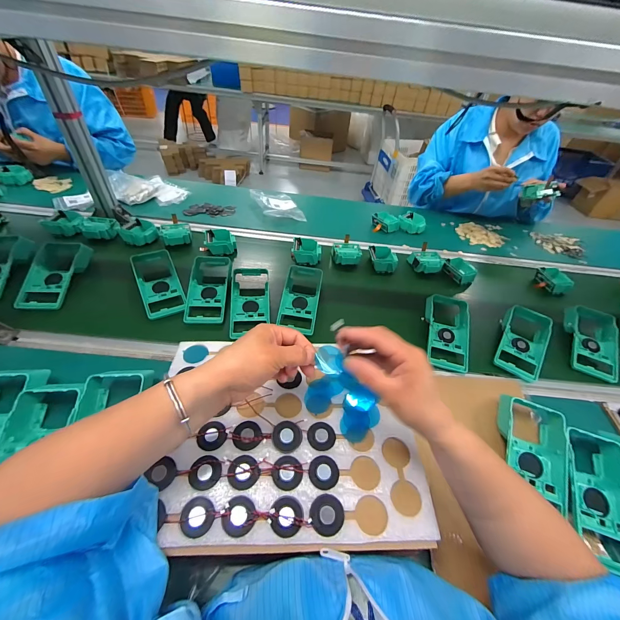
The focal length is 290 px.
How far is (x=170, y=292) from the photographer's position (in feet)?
2.128

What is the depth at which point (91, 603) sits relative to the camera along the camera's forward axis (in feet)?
0.655

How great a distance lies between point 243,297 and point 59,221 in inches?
24.21

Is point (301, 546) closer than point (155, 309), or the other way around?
point (301, 546)

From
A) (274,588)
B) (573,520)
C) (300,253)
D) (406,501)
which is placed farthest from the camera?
(300,253)

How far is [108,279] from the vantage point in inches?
27.74

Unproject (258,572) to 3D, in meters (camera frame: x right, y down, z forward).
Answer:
(-0.047, 0.240, 0.262)

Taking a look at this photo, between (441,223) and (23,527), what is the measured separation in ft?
3.943

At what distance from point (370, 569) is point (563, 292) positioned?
901 millimetres

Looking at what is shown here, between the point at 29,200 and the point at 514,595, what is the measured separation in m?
1.536

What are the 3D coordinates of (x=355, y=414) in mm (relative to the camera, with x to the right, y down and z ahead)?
(60, 136, 372)

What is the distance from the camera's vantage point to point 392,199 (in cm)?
260.4

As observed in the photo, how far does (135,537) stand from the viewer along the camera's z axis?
260 millimetres

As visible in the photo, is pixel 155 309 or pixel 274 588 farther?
pixel 155 309

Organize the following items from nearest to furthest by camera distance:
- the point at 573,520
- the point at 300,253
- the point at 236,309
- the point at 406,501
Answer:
the point at 406,501
the point at 573,520
the point at 236,309
the point at 300,253

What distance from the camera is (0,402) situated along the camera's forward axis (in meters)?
0.466

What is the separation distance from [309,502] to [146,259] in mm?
644

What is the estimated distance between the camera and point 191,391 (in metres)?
0.252

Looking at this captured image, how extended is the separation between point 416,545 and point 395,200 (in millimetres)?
2656

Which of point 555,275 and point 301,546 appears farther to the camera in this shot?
point 555,275

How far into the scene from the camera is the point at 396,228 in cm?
97.1

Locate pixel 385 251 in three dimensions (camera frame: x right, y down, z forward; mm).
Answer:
(218, -166, 820)

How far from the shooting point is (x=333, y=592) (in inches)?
8.63
